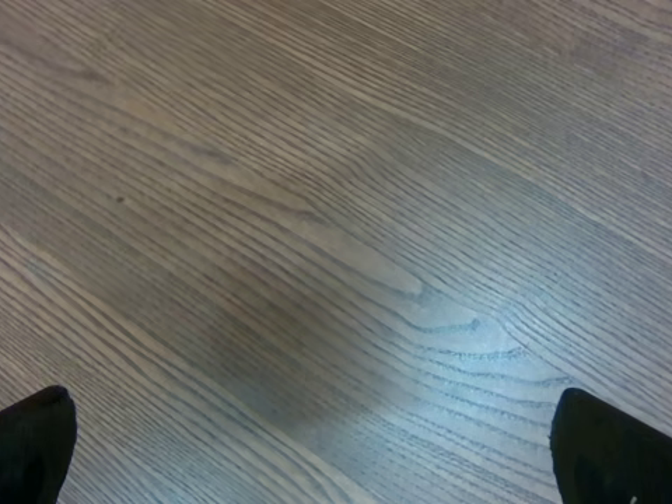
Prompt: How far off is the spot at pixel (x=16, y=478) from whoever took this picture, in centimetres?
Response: 7.1 centimetres

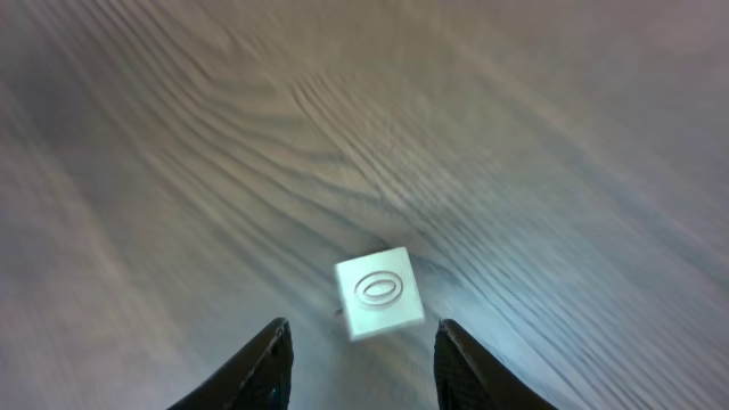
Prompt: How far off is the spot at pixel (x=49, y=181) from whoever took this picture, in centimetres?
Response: 20.5 centimetres

